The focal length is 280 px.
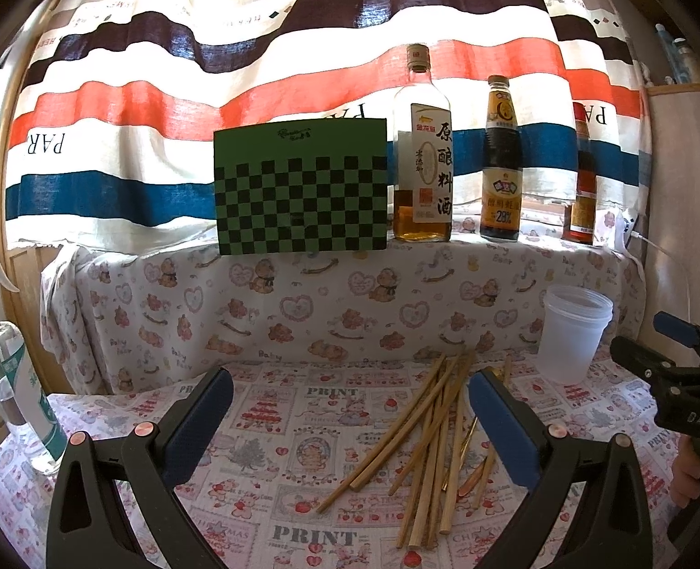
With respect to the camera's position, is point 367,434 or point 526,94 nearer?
point 367,434

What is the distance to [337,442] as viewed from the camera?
0.213 meters

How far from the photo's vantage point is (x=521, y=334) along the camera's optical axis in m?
0.339

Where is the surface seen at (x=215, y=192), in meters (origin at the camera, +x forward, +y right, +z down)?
(0.251, -0.137, -0.094)

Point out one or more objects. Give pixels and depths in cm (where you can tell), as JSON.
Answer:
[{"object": "translucent plastic cup", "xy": [573, 333], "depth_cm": 23.4}, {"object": "green checkered box", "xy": [301, 184], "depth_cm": 25.3}, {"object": "spray bottle", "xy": [14, 384]}]

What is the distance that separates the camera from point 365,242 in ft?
0.905

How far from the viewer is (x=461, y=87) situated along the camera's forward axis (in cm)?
29.4

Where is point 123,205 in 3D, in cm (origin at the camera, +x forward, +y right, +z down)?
(26.9, -29.8, -10.5)

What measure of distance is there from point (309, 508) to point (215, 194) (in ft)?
0.951

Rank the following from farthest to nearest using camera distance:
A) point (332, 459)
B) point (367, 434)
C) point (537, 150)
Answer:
1. point (537, 150)
2. point (367, 434)
3. point (332, 459)

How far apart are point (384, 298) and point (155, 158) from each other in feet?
1.104

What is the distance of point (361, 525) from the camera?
133mm

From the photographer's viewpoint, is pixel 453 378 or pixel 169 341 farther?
pixel 169 341

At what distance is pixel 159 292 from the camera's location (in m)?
0.302

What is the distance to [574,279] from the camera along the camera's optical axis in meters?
0.317

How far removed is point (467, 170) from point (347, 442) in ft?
1.197

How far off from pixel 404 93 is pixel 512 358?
36.7cm

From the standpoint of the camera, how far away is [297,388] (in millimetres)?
289
